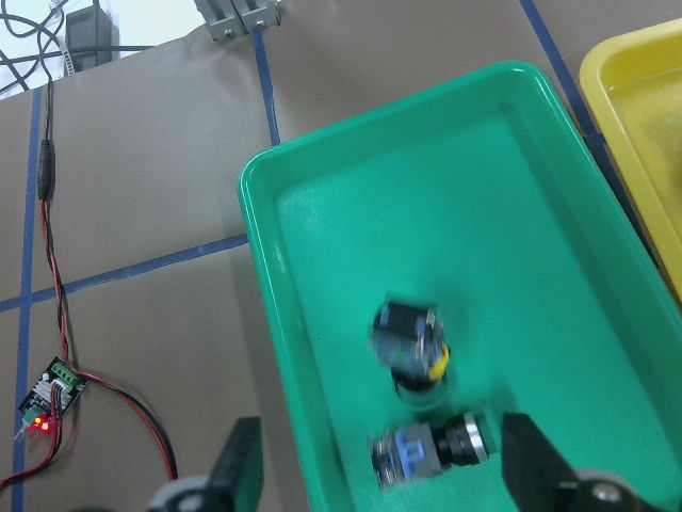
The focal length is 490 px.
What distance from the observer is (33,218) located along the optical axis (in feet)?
1.51

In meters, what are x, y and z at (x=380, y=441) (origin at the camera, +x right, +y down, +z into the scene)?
(0.021, 0.120, 0.313)

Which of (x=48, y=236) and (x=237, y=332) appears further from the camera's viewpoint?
(x=48, y=236)

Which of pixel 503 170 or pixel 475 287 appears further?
pixel 503 170

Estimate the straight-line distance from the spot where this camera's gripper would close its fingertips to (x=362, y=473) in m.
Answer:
0.18

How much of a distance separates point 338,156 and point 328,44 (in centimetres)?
12.7

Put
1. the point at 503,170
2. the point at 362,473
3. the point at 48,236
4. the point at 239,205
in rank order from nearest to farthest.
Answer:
the point at 362,473
the point at 503,170
the point at 239,205
the point at 48,236

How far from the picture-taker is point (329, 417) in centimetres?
33.9

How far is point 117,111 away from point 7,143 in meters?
0.13

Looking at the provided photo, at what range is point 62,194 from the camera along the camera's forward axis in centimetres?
46.2

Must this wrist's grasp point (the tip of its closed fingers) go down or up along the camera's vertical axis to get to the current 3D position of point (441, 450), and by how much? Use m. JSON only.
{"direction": "down", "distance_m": 0.058}

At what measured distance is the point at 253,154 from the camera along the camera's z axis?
43.2 centimetres

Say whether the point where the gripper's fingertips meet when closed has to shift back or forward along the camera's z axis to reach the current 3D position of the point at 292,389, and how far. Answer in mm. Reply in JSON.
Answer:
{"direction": "forward", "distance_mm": 168}

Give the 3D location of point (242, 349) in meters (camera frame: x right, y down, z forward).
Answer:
(-0.079, 0.073, 0.373)

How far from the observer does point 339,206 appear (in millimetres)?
395

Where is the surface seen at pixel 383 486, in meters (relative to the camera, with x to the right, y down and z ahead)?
(0.022, 0.145, 0.305)

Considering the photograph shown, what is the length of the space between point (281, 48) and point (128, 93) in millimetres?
161

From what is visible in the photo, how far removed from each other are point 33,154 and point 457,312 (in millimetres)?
437

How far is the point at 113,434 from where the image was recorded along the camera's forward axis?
372mm

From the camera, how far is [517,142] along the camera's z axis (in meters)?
0.38

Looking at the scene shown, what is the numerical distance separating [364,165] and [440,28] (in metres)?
0.15

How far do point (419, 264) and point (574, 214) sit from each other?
0.12 m

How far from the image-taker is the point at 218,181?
16.92 inches

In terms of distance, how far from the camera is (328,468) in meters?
0.32

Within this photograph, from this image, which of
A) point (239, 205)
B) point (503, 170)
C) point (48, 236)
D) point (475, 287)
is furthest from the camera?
point (48, 236)

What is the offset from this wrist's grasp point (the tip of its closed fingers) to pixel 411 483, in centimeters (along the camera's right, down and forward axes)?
(3.1, 8.8, 15.7)

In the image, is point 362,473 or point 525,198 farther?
point 525,198
